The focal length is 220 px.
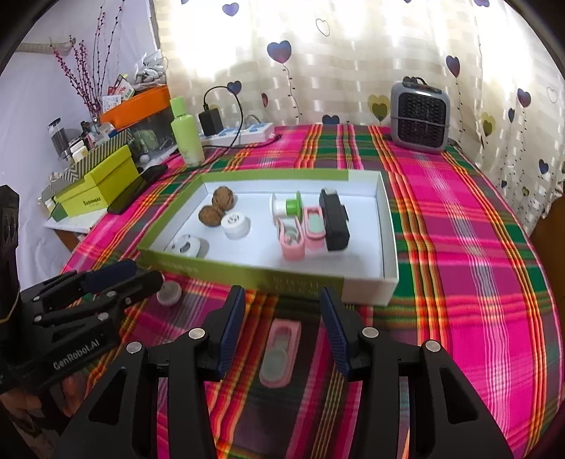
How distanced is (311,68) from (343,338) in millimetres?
559

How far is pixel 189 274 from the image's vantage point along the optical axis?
0.192 metres

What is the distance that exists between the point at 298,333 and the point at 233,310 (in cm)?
6.0

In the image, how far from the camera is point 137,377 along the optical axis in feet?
0.159

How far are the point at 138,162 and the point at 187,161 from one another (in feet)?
0.974

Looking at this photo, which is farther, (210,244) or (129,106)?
(129,106)

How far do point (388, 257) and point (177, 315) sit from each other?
18.6 cm

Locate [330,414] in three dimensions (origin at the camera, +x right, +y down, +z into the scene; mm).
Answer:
(31, 111, 100)

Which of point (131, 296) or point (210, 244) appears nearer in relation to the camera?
point (131, 296)

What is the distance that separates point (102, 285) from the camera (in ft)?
0.447

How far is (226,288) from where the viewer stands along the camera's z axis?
18.4 centimetres

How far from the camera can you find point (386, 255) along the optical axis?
16.4 centimetres

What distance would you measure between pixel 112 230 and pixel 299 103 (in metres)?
0.514

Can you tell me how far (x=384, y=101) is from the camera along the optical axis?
421 millimetres

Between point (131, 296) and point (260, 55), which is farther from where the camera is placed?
point (260, 55)

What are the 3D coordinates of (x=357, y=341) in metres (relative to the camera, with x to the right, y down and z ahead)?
(0.029, 0.040, 0.072)

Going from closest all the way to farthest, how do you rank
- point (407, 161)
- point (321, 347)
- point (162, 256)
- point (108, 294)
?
point (108, 294) < point (321, 347) < point (162, 256) < point (407, 161)

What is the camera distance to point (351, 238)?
0.661ft

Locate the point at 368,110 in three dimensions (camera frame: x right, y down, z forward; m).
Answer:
(0.230, -0.332, 0.466)

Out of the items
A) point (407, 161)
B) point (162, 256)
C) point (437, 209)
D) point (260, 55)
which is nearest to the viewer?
point (162, 256)

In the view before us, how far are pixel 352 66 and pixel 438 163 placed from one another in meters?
0.321

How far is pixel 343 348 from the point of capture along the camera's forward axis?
0.239ft

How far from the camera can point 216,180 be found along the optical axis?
28.5 cm
